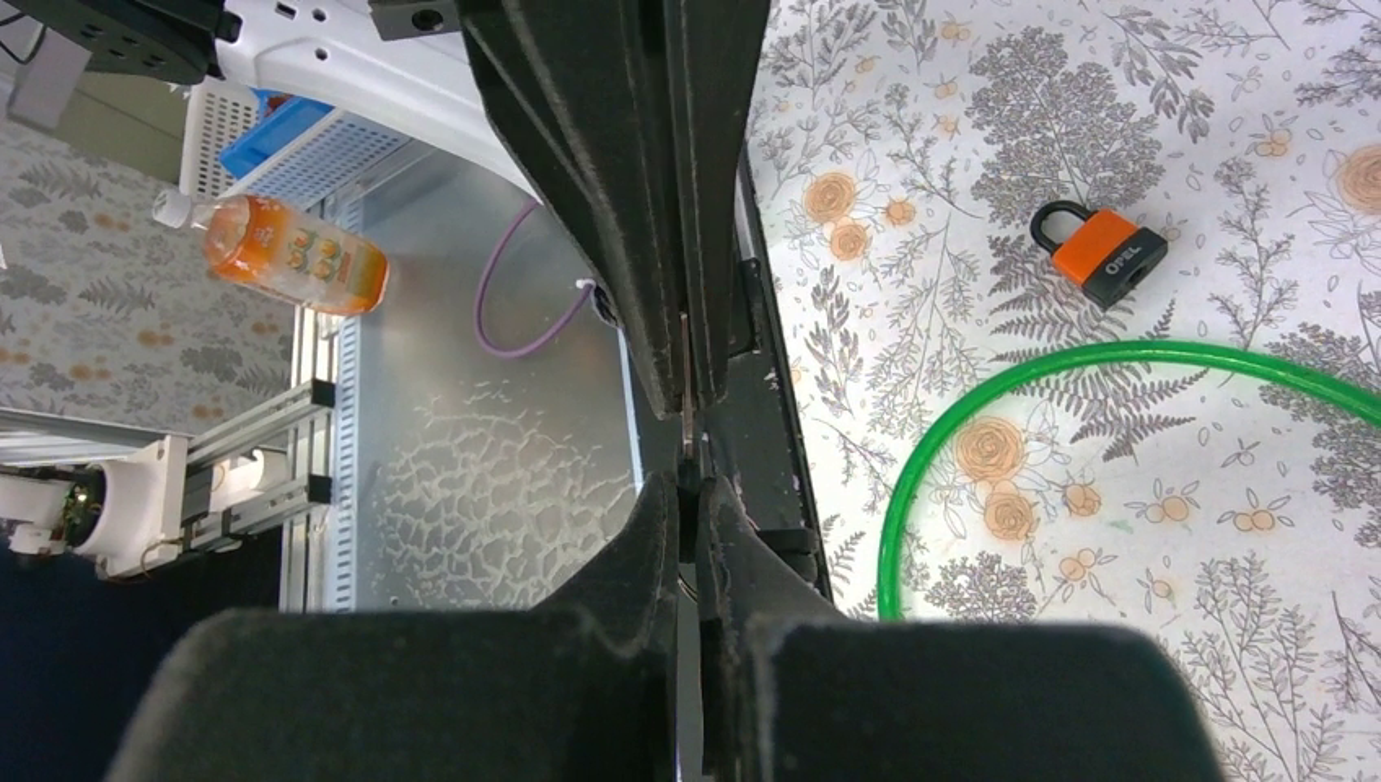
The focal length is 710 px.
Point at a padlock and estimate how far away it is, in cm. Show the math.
Pixel: (1109, 253)
Opposite edges: (1052, 202), (1141, 281)
Span in the image = √((1141 − 1052)² + (281 − 202)²) = 119 px
Real span ≈ 7.1 cm
Distance from the camera = focal length × real span ÷ span in the image = 710 × 7.1 ÷ 119 = 42.4 cm
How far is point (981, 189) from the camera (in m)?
0.460
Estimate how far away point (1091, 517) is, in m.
0.388
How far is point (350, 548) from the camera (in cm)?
69.3
